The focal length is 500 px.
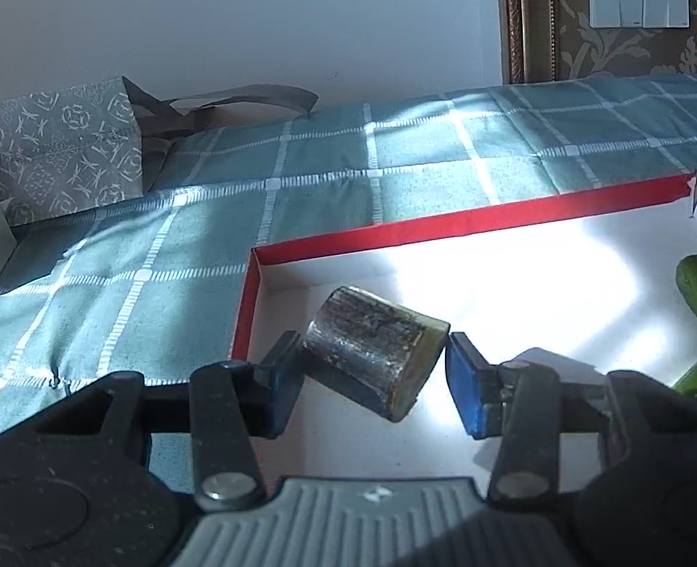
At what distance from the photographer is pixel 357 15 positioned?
60.9cm

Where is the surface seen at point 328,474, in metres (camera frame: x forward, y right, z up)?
(0.221, -0.010, -0.089)

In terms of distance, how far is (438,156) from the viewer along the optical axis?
1.422ft

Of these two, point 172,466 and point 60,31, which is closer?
point 172,466

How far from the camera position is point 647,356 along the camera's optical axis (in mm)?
230

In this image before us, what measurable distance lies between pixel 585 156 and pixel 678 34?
15.93 inches

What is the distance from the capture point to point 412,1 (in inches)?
23.39

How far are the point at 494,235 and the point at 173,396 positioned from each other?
0.821 ft

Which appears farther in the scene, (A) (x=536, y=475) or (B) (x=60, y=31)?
(B) (x=60, y=31)

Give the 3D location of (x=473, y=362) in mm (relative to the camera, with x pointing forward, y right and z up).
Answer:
(109, 28, -18)

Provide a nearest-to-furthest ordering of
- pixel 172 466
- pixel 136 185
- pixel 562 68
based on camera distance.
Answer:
1. pixel 172 466
2. pixel 136 185
3. pixel 562 68

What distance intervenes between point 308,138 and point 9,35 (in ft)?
1.883

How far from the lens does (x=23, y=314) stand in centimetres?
34.3

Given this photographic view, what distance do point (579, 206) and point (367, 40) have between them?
1.495ft

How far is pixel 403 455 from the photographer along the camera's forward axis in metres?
0.218

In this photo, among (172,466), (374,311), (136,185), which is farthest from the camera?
(136,185)

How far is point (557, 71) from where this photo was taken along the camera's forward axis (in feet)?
1.946

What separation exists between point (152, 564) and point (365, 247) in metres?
0.266

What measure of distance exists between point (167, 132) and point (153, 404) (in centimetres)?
48.7

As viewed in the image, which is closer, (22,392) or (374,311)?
(374,311)

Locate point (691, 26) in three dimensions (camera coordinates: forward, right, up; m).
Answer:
(0.543, 0.513, 0.368)

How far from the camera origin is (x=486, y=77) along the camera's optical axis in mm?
651

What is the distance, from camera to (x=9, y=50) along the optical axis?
0.614 meters
